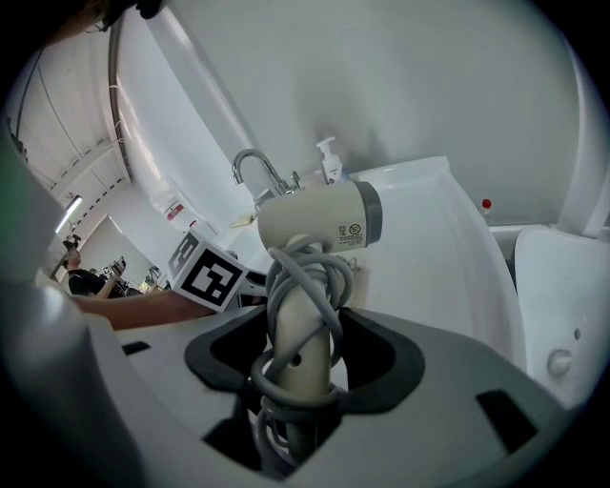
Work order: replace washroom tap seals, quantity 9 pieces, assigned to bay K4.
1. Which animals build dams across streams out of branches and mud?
Beavers build dams out of branches and mud.
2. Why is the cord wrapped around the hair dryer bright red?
It's grey, not red.
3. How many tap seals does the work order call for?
9 pieces
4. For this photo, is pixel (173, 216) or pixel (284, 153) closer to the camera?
Pixel (284, 153).
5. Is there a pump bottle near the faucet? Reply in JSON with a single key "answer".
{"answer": "yes"}
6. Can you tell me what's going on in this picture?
A gripper holds a pale hair dryer with its grey cord wound around the handle, in front of a white sink area with a curved metal faucet and a pump bottle, while a person stands in the background at left.
